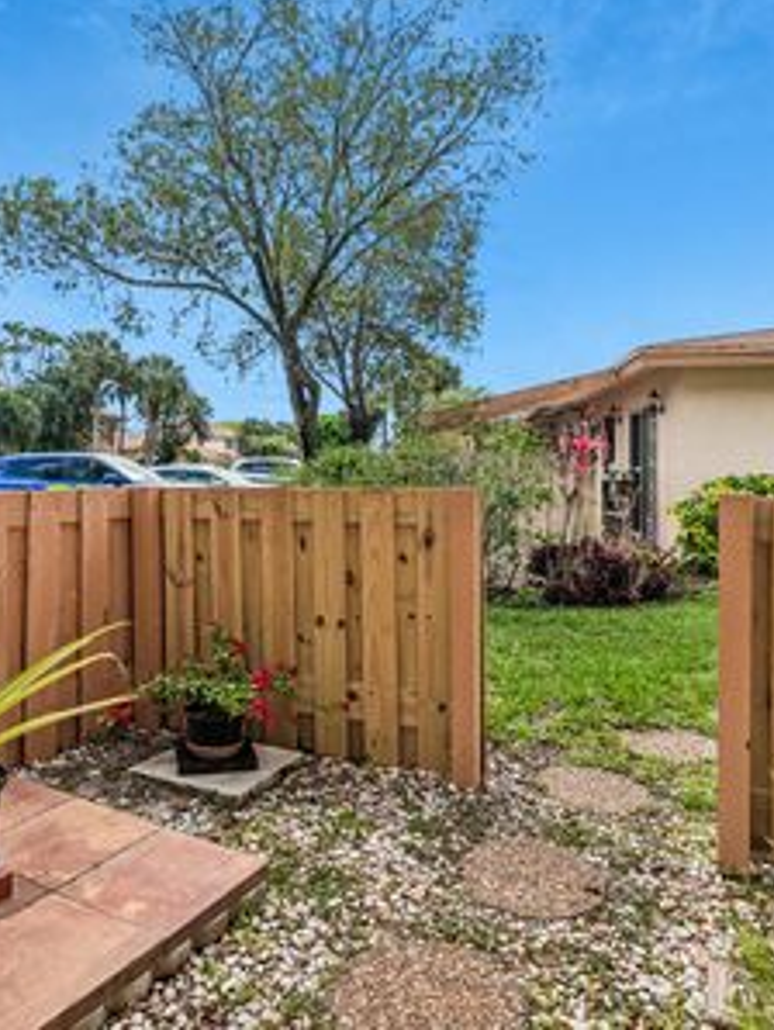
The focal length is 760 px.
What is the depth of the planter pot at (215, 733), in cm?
350.6
